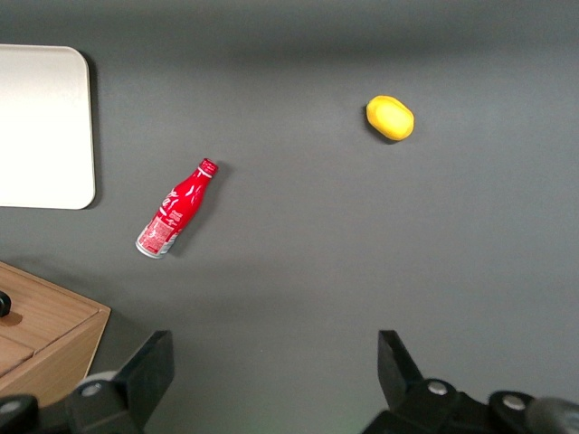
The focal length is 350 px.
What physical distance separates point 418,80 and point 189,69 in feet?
1.237

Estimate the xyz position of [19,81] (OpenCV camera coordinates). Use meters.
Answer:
(-0.462, -0.229, 0.582)

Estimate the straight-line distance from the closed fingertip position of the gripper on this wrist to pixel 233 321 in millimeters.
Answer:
514

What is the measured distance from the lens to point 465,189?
23.31 inches

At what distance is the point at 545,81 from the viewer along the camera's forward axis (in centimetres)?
56.3

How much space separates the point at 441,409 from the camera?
8.6 centimetres

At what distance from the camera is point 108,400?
0.096m

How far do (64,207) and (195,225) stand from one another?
9.27 inches

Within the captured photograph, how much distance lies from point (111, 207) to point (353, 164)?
43.0 centimetres

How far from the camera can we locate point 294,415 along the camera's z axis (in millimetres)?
667

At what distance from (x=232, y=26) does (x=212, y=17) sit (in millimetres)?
35

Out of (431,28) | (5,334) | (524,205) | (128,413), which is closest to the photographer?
(128,413)

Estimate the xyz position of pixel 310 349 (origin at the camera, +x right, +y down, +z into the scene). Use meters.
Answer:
(0.031, 0.245, 0.644)

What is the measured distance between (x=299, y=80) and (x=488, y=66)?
1.011ft

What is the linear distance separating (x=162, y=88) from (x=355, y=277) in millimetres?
463

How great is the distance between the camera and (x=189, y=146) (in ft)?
1.948

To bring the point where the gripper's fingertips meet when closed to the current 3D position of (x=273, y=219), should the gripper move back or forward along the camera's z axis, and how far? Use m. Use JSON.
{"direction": "forward", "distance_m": 0.454}

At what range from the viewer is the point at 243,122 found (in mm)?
585

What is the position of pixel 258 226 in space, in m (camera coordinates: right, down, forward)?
(-0.062, 0.016, 0.611)

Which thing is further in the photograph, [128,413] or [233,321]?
[233,321]

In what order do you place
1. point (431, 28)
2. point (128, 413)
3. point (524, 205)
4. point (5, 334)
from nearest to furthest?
point (128, 413), point (5, 334), point (431, 28), point (524, 205)

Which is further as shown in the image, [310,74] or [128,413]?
[310,74]

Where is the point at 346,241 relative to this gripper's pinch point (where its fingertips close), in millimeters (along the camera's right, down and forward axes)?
(103, -10, 456)

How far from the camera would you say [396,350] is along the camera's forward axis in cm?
11.7

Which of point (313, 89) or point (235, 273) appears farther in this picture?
point (235, 273)

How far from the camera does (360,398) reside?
0.658m

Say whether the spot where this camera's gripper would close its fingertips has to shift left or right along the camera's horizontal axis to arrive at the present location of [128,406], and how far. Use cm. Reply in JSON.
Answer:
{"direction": "left", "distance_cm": 4.1}
